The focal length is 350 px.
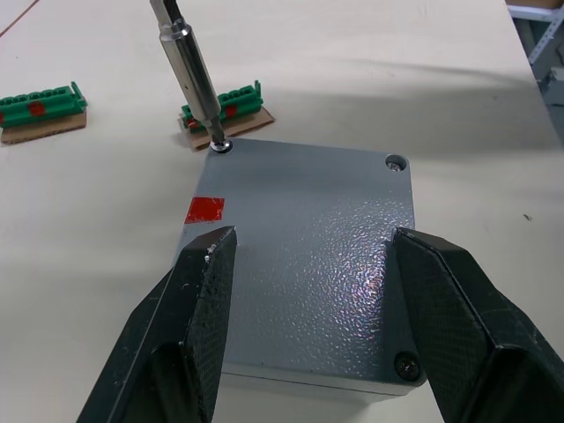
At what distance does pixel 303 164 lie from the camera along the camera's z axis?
12.0 centimetres

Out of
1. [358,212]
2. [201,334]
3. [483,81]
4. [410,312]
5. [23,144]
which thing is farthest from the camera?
[483,81]

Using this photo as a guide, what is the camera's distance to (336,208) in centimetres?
10.9

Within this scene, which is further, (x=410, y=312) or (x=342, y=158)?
(x=342, y=158)

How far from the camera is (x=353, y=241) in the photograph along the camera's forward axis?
0.336ft

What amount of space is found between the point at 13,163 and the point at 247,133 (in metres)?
0.142

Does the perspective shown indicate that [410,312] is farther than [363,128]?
No

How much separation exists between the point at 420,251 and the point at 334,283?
2.6 cm

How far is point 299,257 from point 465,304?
0.158ft

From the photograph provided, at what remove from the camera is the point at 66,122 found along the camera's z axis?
21.5 centimetres

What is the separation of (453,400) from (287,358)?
3.7 centimetres

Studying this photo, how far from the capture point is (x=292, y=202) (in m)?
0.111

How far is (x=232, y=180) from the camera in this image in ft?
0.394

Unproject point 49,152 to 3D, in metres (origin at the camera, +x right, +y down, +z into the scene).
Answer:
(-0.143, -0.035, 0.209)

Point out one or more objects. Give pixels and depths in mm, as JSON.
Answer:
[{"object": "lid", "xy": [304, 256], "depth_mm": 101}]

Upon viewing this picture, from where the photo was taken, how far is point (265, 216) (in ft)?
0.358

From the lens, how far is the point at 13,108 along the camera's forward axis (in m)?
0.198

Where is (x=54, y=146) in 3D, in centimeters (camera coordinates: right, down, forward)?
(-14.2, -4.0, 21.2)
